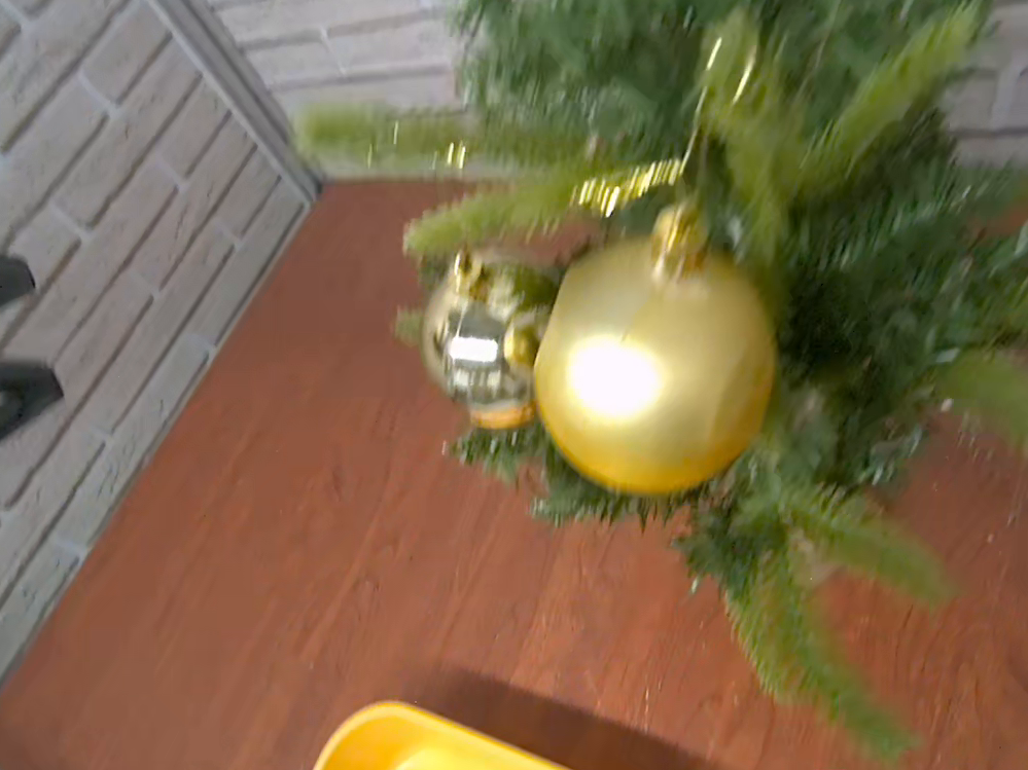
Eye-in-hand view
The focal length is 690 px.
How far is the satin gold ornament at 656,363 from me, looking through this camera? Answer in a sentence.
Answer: In camera coordinates, the satin gold ornament at 656,363 has a depth of 16.2 cm.
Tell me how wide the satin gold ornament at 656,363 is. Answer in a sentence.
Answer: To fit around the satin gold ornament at 656,363, the fingers should spread 6.0 cm.
